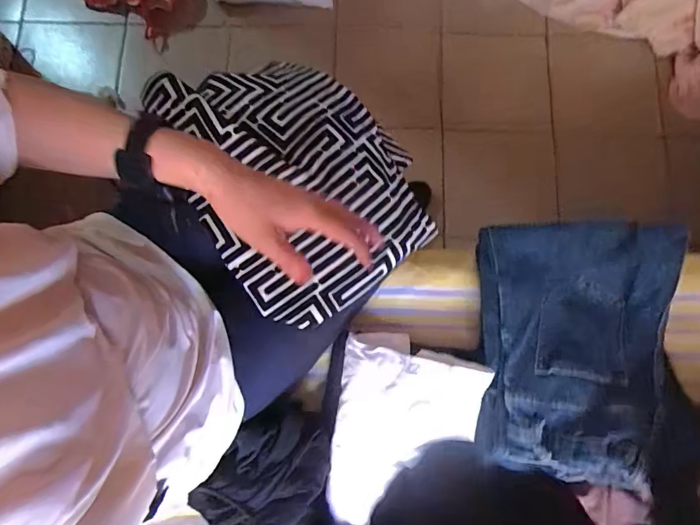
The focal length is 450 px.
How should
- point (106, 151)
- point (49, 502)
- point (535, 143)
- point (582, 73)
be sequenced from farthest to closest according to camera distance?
point (582, 73) → point (535, 143) → point (106, 151) → point (49, 502)

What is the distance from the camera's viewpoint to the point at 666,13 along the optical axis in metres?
1.20

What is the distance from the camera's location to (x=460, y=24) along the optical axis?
1.33 metres

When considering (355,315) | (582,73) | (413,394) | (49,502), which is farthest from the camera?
(582,73)

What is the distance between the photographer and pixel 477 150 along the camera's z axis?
1252 mm

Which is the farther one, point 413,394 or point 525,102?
point 525,102

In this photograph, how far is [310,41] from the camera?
1267mm

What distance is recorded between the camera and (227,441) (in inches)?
20.34

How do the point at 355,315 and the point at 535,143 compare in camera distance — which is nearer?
the point at 355,315

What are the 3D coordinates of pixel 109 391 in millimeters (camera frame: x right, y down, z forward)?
(-193, 104, 365)

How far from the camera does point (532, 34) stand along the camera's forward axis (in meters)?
1.32

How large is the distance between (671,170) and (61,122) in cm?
146.4

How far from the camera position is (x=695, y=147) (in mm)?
1233

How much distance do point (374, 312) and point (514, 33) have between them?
1.10m

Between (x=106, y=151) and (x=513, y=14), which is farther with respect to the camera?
(x=513, y=14)

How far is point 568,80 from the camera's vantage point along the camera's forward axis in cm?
135.7

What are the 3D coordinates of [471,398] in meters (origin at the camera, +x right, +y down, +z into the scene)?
(0.161, 0.179, 0.598)

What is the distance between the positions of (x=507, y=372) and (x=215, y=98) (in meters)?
0.51

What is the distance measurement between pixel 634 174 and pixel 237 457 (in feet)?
4.38

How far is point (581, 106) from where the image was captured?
1365 mm

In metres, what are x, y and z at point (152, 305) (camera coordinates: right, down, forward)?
(-0.201, 0.044, 0.462)

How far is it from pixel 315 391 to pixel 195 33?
1.07 meters

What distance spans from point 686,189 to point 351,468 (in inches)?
48.89
